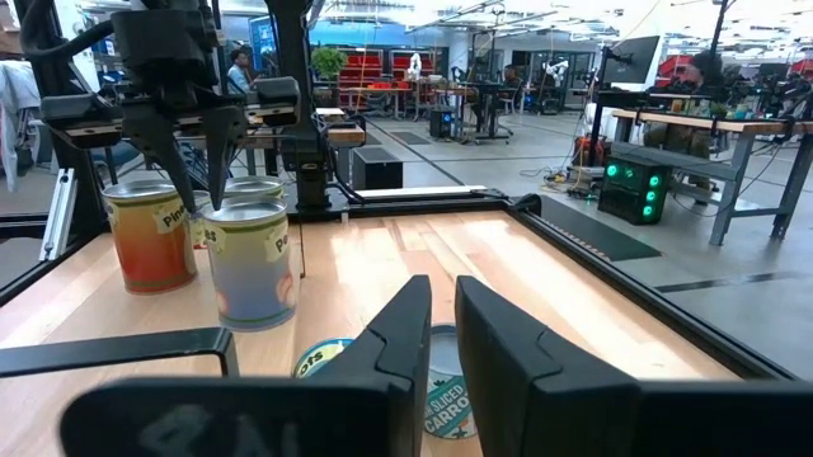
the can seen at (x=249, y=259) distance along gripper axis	0.20 m
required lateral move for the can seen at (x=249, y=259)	left
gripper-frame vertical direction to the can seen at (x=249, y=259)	down
